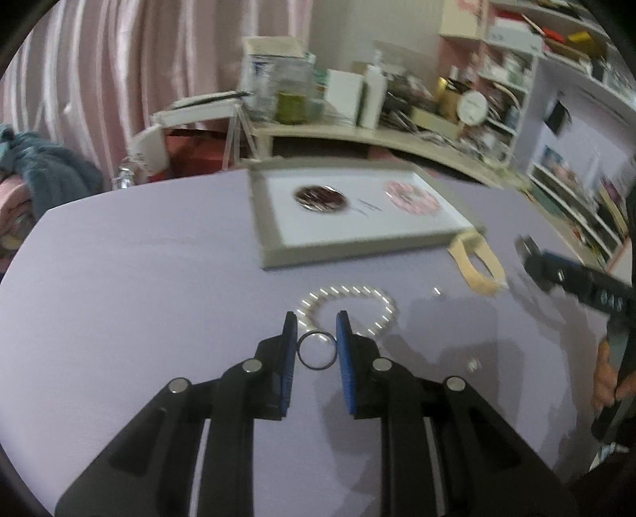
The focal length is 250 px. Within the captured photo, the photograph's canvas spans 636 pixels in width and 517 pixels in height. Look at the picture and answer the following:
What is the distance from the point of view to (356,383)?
69 mm

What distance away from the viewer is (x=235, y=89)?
74.1 cm

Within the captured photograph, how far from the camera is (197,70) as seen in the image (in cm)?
60.4

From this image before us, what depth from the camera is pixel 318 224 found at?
10.76 inches

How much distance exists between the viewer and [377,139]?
2.158 feet

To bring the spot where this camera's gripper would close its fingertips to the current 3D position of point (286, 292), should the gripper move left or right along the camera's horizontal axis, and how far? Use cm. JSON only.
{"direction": "left", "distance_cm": 2.5}

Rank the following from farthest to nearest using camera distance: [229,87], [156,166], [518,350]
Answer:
[229,87] > [156,166] > [518,350]

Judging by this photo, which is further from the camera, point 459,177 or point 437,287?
point 459,177

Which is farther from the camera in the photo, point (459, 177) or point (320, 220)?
point (459, 177)

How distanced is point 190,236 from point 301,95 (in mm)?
576

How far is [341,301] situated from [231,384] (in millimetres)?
145

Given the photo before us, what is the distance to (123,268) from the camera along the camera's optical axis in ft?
0.634

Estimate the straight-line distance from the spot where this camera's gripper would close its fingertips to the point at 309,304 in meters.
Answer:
0.062

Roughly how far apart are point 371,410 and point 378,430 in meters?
0.096

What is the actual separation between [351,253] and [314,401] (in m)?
0.139

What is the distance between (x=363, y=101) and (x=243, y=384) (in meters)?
0.858

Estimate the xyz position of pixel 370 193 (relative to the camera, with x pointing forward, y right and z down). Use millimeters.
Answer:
(343, 78, -97)

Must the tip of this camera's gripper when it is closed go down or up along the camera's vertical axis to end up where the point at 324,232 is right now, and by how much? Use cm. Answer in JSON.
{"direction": "up", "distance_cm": 6.5}

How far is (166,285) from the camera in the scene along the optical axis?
7.43 inches

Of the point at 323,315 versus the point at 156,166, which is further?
the point at 156,166

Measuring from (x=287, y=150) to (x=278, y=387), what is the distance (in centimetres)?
72.9

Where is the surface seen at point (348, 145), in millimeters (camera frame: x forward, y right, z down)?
(774, 107, -395)

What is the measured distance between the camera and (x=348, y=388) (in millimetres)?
70

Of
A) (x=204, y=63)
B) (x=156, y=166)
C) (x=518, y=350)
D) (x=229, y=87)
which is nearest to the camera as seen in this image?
(x=518, y=350)

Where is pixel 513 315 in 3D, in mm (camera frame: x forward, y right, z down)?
(204, 221, 63)

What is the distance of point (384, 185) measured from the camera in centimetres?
36.9

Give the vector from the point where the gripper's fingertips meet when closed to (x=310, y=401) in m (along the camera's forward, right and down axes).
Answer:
(0.008, -0.004, 0.056)
